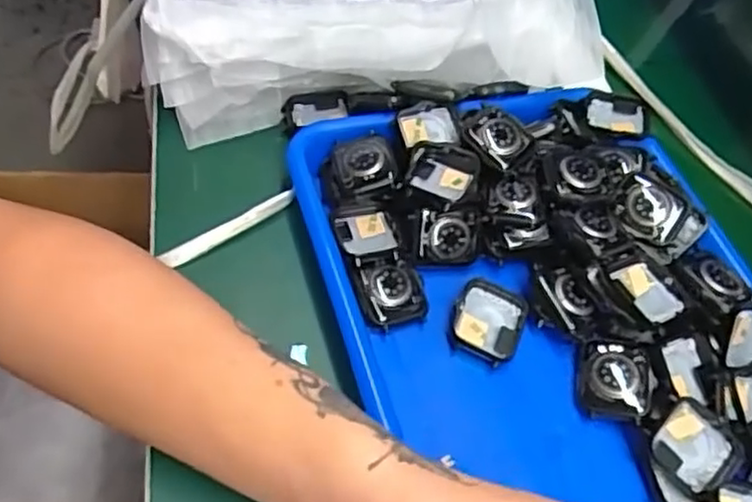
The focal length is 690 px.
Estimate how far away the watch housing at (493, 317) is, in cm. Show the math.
Endpoints: (454, 304), (520, 339)
Actual size ~ 4.2 cm
Apparent size = sqrt((520 - 454)**2 + (339 - 304)**2) = 75 px
Distance from the camera = focal length * actual size / apparent size = 690 * 4.2 / 75 = 38.6 cm
